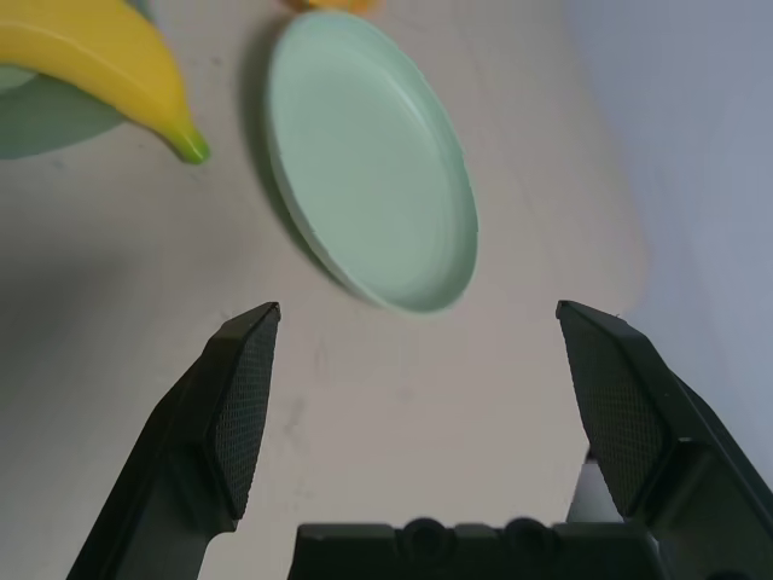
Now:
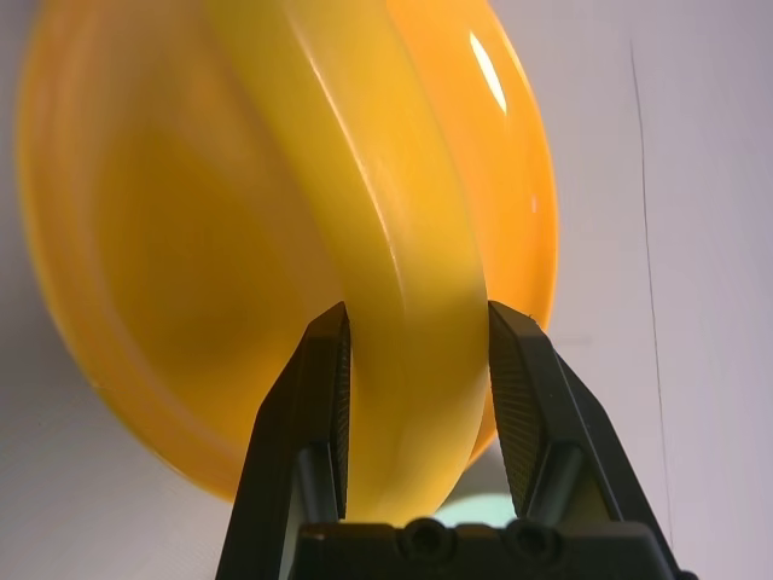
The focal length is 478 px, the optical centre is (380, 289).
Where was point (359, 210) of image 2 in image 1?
out of view
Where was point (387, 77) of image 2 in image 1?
out of view
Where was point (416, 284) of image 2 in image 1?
out of view
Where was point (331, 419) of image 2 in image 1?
on the gripper
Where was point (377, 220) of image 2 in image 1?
out of view
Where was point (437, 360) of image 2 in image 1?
out of view
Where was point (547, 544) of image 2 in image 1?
on the gripper
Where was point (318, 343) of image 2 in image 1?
on the gripper
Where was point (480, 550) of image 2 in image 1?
on the gripper
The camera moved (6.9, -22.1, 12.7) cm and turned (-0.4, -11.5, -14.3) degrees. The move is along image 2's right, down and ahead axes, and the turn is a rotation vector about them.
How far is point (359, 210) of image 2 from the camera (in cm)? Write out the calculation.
Same point in image 1: out of view, so can't triangulate
Depth by eye ≈ 9.5 cm
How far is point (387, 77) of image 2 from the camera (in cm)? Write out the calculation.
Same point in image 1: out of view, so can't triangulate
Depth by eye ≈ 9.2 cm
